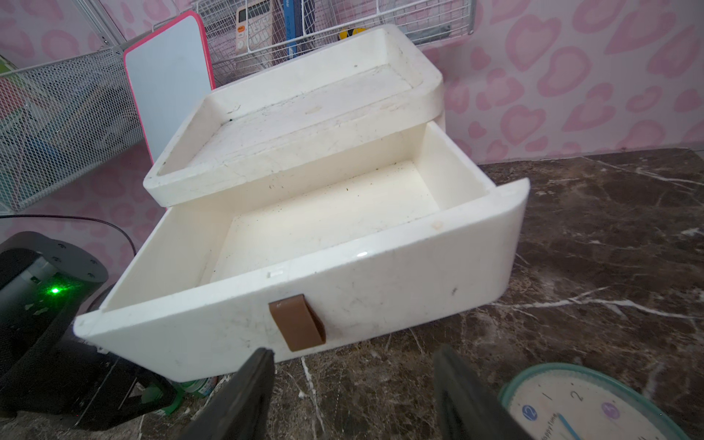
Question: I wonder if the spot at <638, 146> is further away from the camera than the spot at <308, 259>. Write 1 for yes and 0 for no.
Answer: 1

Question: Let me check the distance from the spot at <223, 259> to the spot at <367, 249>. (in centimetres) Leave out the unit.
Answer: 19.4

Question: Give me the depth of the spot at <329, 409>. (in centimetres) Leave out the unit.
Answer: 27.9

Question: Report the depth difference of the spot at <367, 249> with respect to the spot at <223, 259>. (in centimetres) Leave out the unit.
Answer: -13.3

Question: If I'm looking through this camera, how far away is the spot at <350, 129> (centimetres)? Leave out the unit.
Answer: 19.5

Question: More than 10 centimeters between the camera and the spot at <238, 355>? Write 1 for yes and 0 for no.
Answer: 1

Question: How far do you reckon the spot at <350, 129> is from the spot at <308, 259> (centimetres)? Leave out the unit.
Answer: 11.1

